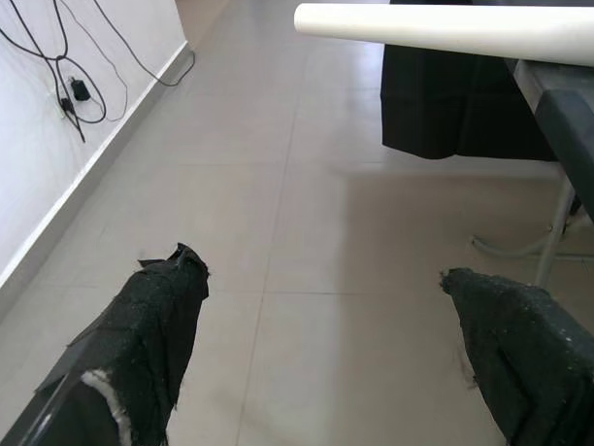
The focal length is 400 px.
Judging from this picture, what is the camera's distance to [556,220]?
703mm

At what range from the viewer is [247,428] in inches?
30.99

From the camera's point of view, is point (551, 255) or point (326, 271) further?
point (326, 271)

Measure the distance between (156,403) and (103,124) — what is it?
4.975 feet

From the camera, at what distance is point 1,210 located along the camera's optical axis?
98.7 centimetres

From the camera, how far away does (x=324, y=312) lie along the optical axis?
3.049ft

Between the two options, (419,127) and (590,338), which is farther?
(419,127)

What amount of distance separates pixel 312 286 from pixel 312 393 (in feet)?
0.840

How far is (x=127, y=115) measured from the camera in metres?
1.526

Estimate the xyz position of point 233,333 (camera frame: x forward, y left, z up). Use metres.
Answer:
(0.913, 0.147, -0.257)

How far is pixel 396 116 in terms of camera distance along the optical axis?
37.50 inches

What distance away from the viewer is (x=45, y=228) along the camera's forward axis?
1122mm

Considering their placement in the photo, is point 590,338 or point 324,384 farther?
point 324,384

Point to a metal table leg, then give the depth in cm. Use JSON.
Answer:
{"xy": [554, 236], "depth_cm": 72.1}

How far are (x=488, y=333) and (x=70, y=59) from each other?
1449 mm

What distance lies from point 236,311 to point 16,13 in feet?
3.072

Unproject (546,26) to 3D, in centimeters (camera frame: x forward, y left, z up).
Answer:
(25.8, -16.6, 13.0)

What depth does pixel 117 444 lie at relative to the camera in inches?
2.43
